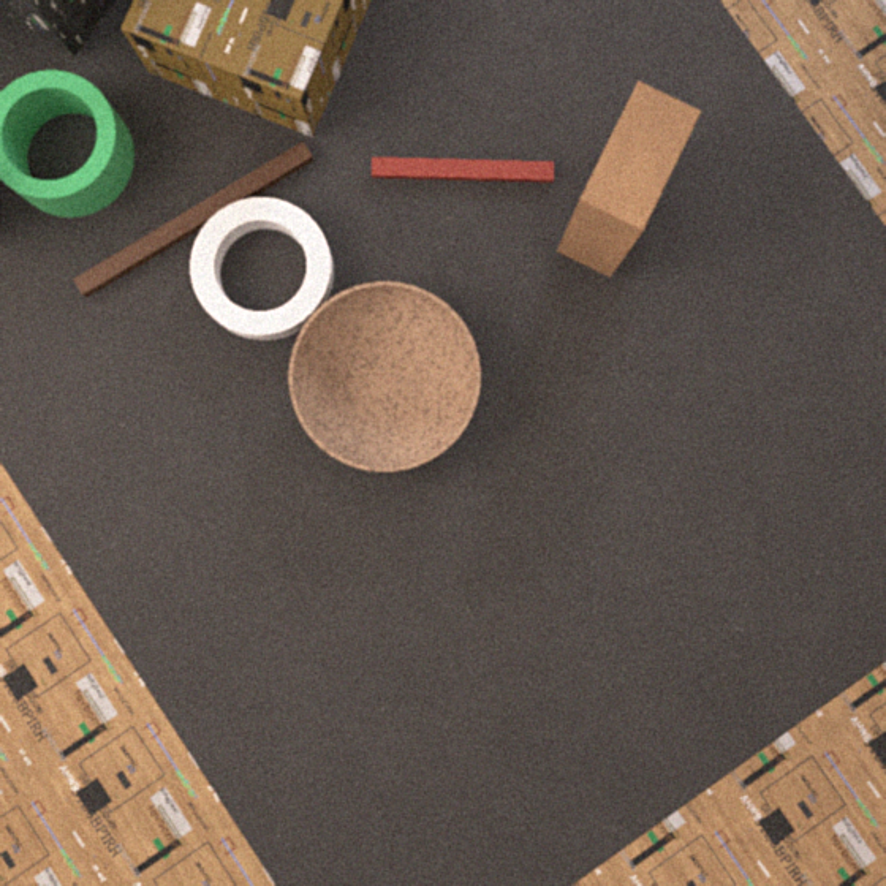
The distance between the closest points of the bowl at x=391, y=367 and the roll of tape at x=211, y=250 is 0.4 inches.
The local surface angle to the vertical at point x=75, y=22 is 0 deg.
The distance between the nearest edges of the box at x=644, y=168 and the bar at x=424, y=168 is 1.1 inches.
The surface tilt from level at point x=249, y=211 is 1 deg.
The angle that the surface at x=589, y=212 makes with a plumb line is 1 deg.
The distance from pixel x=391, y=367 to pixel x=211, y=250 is 6.8 inches.
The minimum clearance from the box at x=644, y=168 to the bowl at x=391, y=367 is 4.1 inches.
